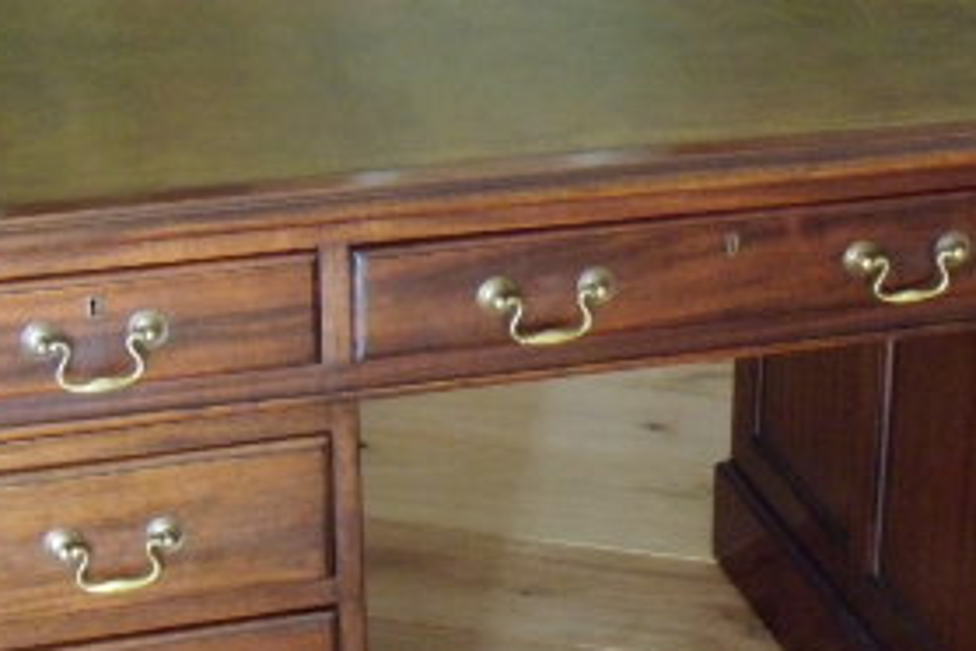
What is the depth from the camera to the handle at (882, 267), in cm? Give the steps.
Opposite edges: (841, 263), (971, 251)
Actual size across the view ≈ 10.5 cm
Size in pixels = √((971 - 841)² + (263 - 251)²) = 131 px
Focal length ≈ 2330 px
Depth = focal length · actual size / size in pixels = 2330 · 10.5 / 131 = 186.8 cm
